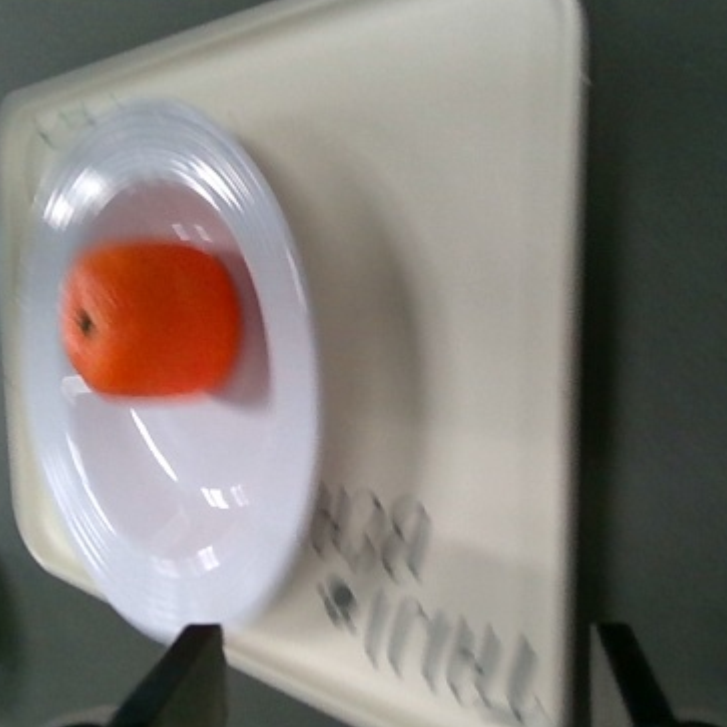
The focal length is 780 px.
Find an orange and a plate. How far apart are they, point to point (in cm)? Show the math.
Orange: pixel (149, 317), depth ≈ 28.3 cm
Plate: pixel (181, 495), depth ≈ 36.8 cm
Offset across the image ≈ 7.9 cm
Depth offset = 36.8 - 28.3 = 8.5 cm
Total distance = sqrt(offset across the image^2 + depth offset^2) = sqrt(7.9^2 + 8.5^2) = 11.6 cm
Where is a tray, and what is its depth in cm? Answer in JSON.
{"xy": [403, 97], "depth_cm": 25.8}
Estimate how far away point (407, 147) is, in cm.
25.9
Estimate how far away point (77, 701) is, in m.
0.462
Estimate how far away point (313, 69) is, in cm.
28.4
